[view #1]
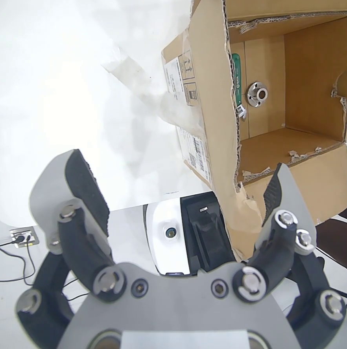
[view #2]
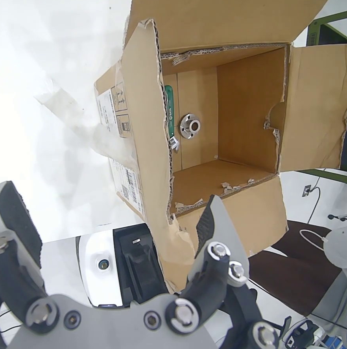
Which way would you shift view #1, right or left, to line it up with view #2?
left

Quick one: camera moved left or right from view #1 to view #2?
right

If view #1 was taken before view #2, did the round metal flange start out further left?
no

